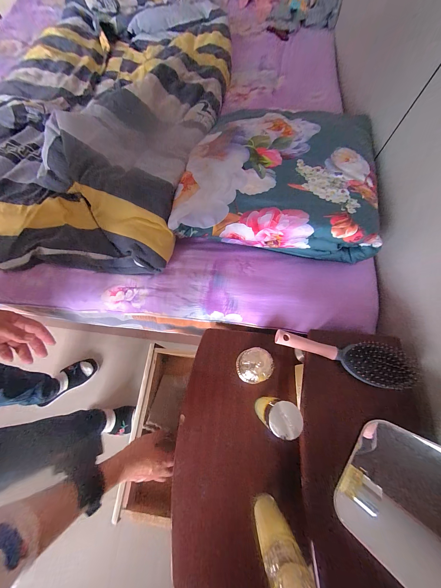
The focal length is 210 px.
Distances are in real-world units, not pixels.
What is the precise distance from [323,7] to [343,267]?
146.9 centimetres

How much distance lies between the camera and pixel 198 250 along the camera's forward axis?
538 millimetres

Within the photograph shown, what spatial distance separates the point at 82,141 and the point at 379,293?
754mm

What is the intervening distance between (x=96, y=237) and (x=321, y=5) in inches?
63.35

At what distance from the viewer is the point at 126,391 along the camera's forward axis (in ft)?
3.12

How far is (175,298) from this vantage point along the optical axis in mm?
485

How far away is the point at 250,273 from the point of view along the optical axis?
19.40 inches

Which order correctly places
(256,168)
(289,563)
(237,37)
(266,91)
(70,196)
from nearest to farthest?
1. (289,563)
2. (256,168)
3. (70,196)
4. (266,91)
5. (237,37)

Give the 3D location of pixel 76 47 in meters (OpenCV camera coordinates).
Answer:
(-0.593, -1.020, 0.866)

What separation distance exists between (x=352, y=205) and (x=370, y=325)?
259 mm

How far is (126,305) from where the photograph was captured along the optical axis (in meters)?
0.51

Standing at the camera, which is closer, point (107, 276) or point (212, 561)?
point (212, 561)

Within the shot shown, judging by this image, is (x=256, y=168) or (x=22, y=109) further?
(x=22, y=109)

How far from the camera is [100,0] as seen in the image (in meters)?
0.92

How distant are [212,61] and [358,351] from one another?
1.11 m

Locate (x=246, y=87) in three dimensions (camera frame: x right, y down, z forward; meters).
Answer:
(0.106, -0.849, 0.862)

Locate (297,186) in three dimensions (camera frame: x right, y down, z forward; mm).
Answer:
(173, -241, 471)

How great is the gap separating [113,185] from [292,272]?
44.8 centimetres

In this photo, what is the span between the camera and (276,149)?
0.50 meters

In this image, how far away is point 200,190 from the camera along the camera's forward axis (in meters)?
0.47

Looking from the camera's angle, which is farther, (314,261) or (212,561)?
(314,261)

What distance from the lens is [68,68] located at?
772 mm

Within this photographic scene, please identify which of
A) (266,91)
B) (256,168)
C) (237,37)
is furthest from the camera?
(237,37)
